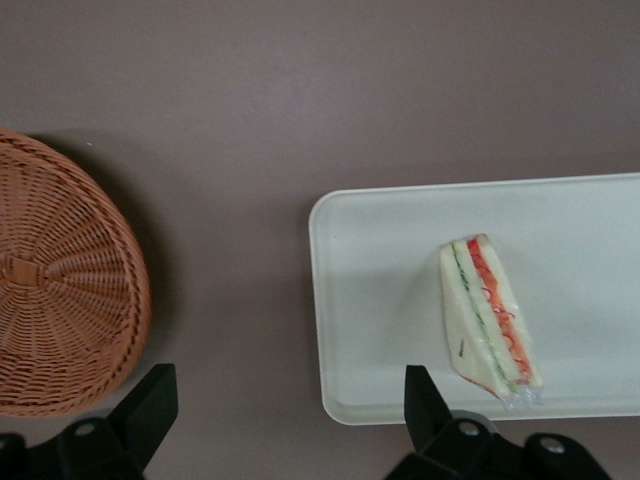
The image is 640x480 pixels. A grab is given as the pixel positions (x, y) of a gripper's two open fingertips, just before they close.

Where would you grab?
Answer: [[449, 363], [553, 351]]

